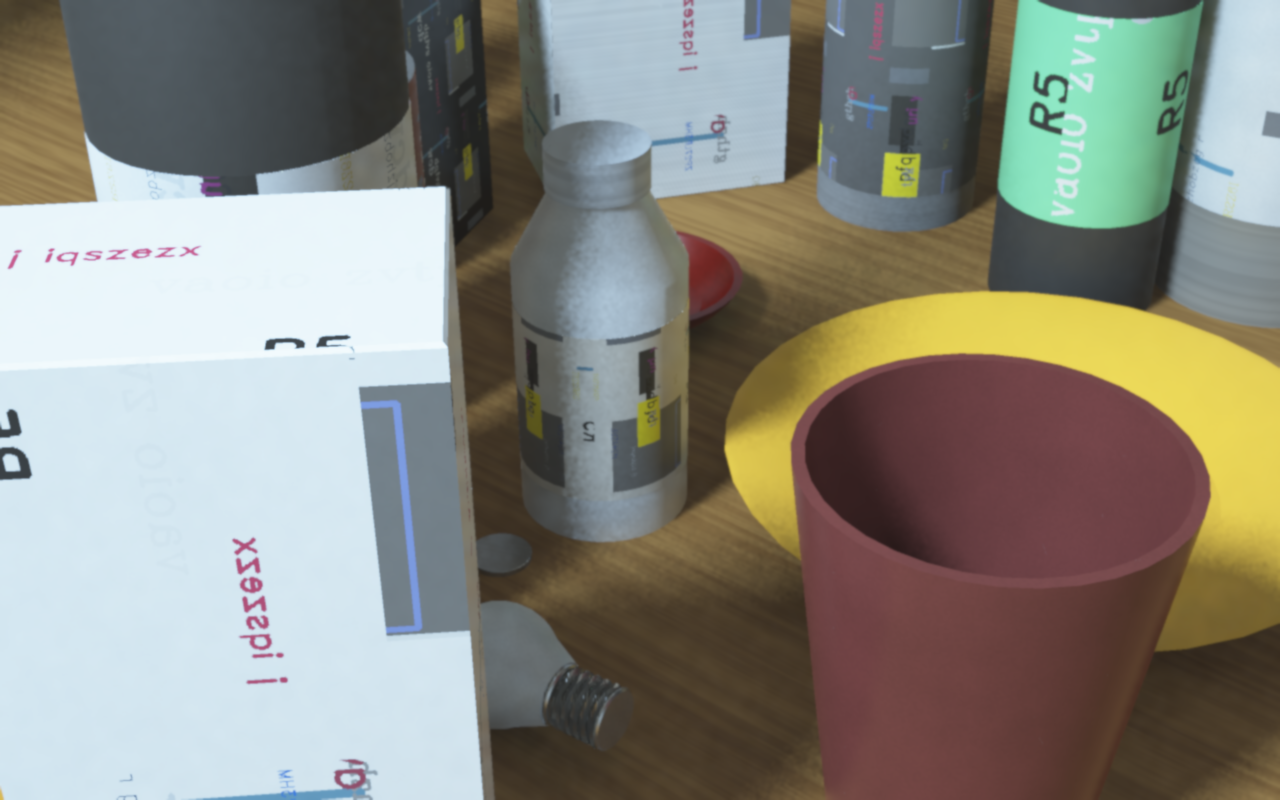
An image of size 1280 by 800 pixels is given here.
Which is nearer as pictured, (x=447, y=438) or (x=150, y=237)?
(x=447, y=438)

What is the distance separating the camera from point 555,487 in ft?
1.671

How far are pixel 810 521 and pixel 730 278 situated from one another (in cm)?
27.8

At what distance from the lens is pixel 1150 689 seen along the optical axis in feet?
1.505

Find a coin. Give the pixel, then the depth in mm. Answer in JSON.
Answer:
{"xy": [502, 555], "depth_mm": 507}

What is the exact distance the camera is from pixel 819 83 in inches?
32.09

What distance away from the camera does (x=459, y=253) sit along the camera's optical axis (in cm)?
67.2

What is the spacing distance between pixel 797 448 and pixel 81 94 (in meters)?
0.179

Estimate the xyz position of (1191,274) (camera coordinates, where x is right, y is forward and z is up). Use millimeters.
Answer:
(199, 625, 45)

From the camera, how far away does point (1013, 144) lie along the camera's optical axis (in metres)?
0.605

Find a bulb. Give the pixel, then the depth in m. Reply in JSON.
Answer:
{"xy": [546, 681], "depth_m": 0.428}

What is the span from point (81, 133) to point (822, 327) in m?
0.376

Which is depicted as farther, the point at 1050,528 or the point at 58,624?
the point at 1050,528

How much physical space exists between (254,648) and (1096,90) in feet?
1.215

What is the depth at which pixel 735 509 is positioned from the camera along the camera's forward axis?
528 mm

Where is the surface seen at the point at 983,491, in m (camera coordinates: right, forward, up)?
(0.082, 0.412, -0.022)

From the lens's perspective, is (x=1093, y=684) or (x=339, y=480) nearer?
(x=339, y=480)

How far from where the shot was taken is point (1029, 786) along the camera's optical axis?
36.7 cm

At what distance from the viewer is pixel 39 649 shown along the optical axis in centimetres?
31.0
